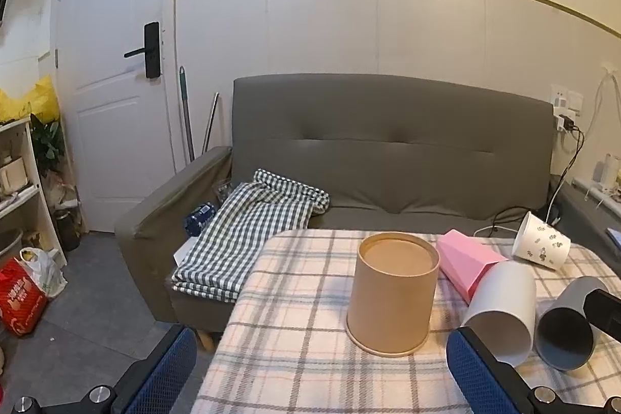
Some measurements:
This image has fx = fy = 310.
the tan cup at (398, 267) - width (cm): 7.2
the tan cup at (398, 267) longest dimension (cm): 11.7
line length the checked cloth at (268, 205) to the white cup at (539, 244) (cm): 71.3
the white cup at (539, 244) z-depth (cm): 36.6
